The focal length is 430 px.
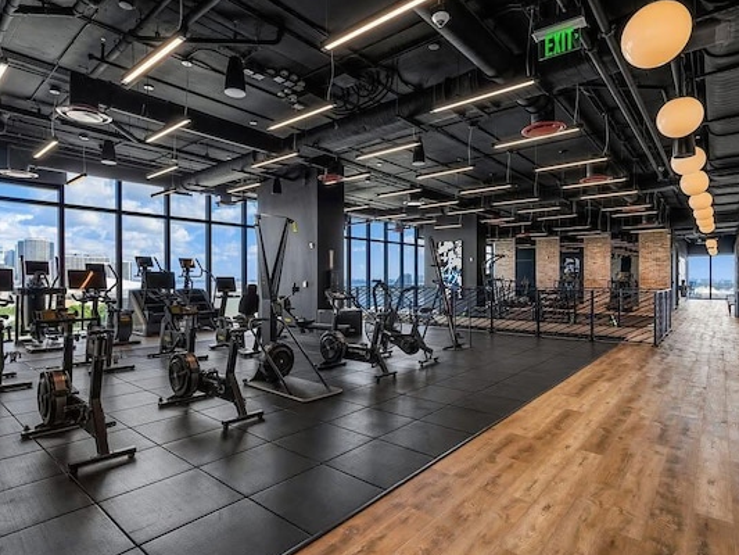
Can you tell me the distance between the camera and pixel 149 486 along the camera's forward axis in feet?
9.52

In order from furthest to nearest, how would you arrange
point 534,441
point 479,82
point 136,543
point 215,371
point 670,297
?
point 670,297, point 479,82, point 215,371, point 534,441, point 136,543

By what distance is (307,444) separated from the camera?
3598 mm

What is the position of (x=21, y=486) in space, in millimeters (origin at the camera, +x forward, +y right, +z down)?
(2900, -2301, 1382)

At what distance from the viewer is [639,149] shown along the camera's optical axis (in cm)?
989

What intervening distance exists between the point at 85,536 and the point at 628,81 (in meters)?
6.27

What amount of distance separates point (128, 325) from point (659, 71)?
10040mm

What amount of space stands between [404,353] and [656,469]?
4.87 m

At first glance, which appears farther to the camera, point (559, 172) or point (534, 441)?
point (559, 172)

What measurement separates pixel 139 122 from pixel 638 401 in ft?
32.0

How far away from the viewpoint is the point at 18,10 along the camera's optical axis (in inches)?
170

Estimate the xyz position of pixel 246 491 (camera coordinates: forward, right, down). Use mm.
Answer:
(2804, -794, 1382)

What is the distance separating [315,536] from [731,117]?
6921mm

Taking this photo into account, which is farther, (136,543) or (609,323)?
(609,323)

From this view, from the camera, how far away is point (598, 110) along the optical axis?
24.1 ft

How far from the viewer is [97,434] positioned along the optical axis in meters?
3.30

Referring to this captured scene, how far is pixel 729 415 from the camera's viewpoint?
4252 mm

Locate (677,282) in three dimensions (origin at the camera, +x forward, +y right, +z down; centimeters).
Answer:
(2124, 1521, 24)

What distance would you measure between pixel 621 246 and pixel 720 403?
18026 millimetres

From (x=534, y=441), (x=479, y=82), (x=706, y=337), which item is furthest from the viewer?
(x=706, y=337)

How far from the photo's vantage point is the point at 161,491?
282 centimetres

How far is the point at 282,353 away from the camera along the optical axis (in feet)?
18.4

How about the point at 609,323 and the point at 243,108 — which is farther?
the point at 609,323
